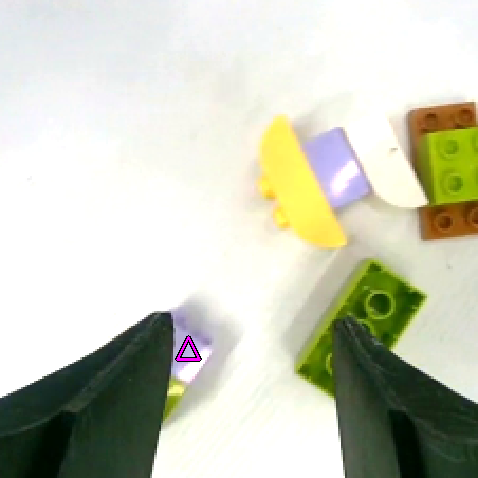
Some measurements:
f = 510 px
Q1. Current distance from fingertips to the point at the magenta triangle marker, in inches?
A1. 3.0 in

